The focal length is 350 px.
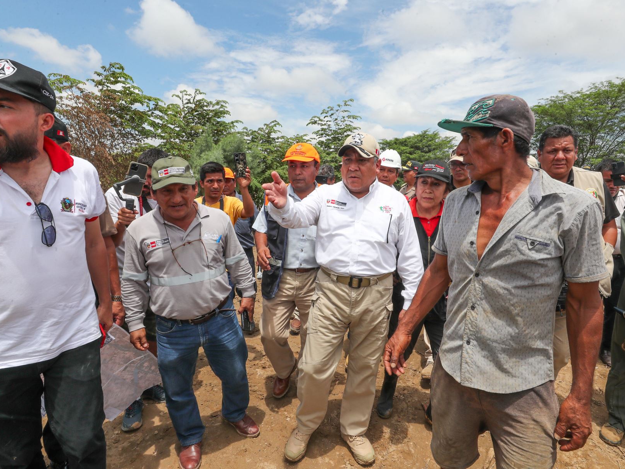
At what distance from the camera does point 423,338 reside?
182 inches

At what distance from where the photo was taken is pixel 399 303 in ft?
11.1

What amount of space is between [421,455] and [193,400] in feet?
6.18

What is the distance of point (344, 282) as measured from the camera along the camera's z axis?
2697 mm

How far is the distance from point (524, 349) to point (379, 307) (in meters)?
1.15

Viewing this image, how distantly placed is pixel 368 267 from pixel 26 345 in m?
2.12

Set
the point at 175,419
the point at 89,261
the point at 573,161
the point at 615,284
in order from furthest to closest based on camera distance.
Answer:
the point at 615,284, the point at 573,161, the point at 175,419, the point at 89,261

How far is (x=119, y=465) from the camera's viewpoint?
2.69 meters

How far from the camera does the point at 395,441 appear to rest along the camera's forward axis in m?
3.04

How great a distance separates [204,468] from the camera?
2697 mm

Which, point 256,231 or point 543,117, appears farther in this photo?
point 543,117

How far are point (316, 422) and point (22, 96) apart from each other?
2.82 m

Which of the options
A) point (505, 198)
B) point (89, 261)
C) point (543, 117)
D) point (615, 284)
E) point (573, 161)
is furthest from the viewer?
point (543, 117)

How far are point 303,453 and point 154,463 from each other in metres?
1.17

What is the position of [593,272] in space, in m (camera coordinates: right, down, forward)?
(1.22, 0.17, 1.58)

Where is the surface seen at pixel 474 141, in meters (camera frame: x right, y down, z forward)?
(0.80, -0.46, 1.78)

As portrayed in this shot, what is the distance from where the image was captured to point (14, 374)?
5.70ft

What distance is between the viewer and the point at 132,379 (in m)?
2.81

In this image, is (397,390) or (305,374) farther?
(397,390)

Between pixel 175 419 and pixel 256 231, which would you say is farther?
pixel 256 231

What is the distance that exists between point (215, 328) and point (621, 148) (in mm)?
28672

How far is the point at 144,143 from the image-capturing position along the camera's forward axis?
1447 centimetres

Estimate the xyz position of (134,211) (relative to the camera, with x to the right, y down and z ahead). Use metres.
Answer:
(-1.50, -0.20, 2.93)
